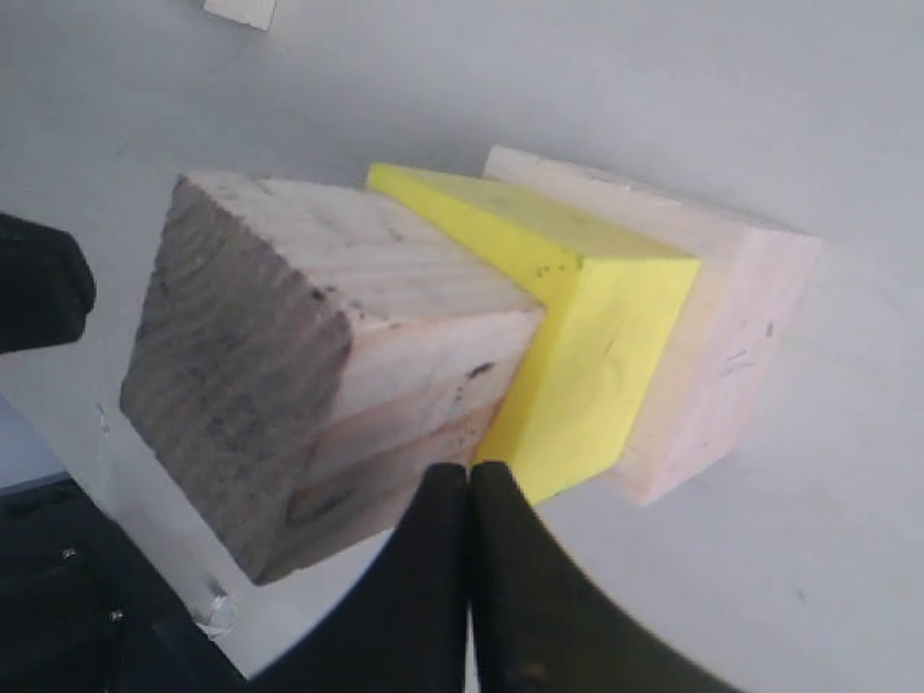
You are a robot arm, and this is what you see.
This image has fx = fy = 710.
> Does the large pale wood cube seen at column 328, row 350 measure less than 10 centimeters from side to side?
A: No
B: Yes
B: Yes
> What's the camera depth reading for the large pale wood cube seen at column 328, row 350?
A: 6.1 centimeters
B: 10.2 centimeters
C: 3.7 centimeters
B: 10.2 centimeters
